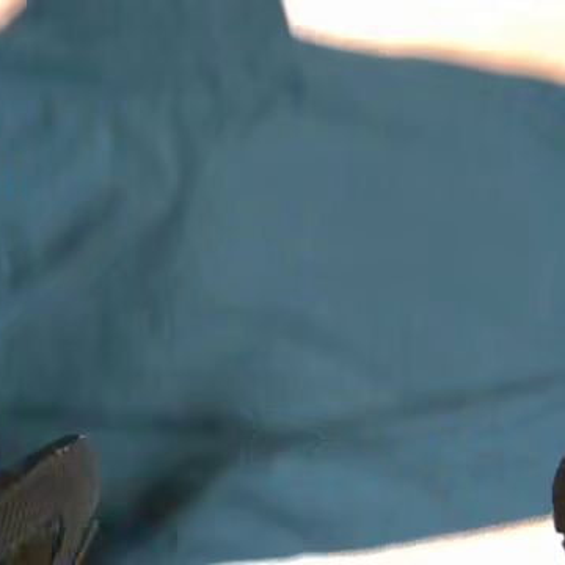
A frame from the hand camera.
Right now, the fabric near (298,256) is 0.28 metres from the gripper tips.
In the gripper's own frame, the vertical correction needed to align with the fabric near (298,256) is 0.07 metres down.
